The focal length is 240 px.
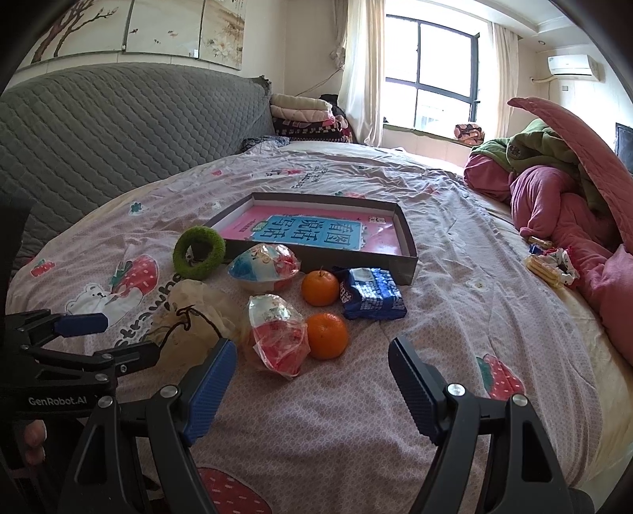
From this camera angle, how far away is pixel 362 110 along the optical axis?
216.7cm

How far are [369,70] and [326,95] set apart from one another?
0.587 m

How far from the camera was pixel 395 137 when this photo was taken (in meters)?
2.429

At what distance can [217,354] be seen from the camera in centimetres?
9.7

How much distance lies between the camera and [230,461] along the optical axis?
117 mm

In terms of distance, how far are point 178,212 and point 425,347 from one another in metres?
0.514

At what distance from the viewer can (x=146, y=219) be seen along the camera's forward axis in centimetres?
43.3

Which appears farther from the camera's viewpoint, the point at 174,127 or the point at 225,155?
the point at 225,155

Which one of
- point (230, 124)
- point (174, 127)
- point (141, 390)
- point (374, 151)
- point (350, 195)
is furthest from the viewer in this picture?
point (374, 151)

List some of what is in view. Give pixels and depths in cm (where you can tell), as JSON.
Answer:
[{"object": "beige drawstring pouch", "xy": [190, 312], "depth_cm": 16.7}, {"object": "dark shallow box", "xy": [410, 253]}, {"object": "blue packet", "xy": [371, 295], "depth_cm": 21.5}, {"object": "green fuzzy ring", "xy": [199, 253]}, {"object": "grey quilted headboard", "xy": [118, 126]}]

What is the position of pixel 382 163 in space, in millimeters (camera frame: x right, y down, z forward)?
(275, -458, 881)

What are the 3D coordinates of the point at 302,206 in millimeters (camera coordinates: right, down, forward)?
(-24, -141, 477)

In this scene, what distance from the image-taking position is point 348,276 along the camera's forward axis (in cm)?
23.6

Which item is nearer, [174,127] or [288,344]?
[288,344]

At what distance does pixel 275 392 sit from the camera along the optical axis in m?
0.163

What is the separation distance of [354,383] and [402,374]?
9.3 cm

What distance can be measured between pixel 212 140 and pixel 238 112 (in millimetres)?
363

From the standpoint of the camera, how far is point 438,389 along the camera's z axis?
71 millimetres
